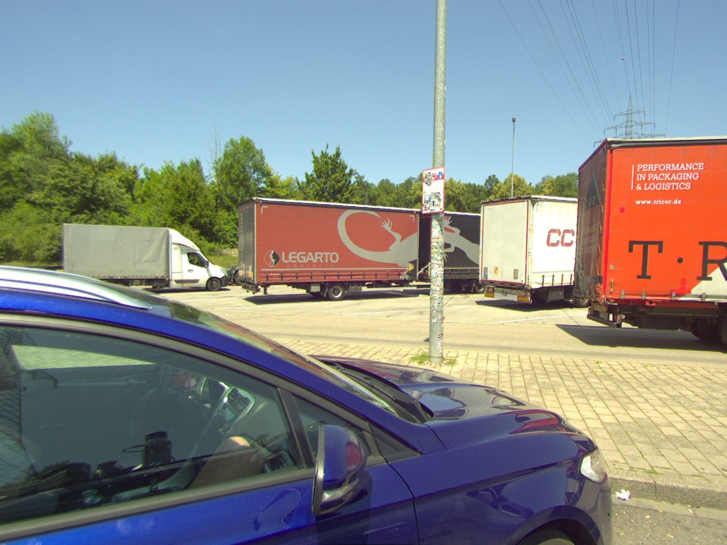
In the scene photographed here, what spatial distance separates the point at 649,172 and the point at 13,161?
157ft

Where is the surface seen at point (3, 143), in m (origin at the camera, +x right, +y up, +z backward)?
(-34.96, 12.06, -44.79)

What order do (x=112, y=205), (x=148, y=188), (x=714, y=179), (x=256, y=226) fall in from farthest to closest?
(x=148, y=188)
(x=112, y=205)
(x=256, y=226)
(x=714, y=179)

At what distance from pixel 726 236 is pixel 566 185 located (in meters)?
3.17

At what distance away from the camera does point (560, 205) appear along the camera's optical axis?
1082 centimetres

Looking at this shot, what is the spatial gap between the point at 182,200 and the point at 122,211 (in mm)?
6056

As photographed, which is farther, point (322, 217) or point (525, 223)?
point (322, 217)

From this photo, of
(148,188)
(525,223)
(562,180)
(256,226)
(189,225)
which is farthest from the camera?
(148,188)

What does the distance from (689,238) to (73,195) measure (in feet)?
136

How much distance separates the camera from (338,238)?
19.1 metres

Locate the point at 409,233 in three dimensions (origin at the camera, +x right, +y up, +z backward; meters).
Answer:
(2.14, 1.76, -20.87)

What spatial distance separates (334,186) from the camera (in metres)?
44.0

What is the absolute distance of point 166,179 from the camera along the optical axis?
1673 inches

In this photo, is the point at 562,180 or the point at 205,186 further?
the point at 205,186

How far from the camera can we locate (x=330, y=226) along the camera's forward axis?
62.2 ft

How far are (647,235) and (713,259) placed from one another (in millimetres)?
1218

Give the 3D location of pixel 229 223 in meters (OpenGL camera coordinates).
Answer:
(-11.95, 4.25, -40.52)

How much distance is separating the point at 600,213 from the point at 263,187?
121 ft

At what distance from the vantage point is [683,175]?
334 inches

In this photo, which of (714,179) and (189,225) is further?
(189,225)

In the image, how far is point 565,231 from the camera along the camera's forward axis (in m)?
9.87

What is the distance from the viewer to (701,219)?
8413 mm

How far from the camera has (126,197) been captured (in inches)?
1765
